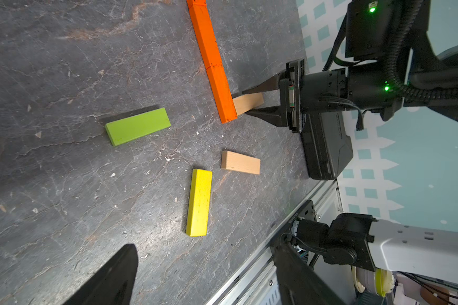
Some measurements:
[request] Please give the three-axis offset from the jaws to the green block @ column 126, row 129. Answer in inches. Roughly is fine. Positive means left and up and forward.
[reply] +4, +1, +5
[request] What's the spacing between the jaw tips and the yellow block @ column 202, row 176 in inches? Roughly is fine.
[reply] 7
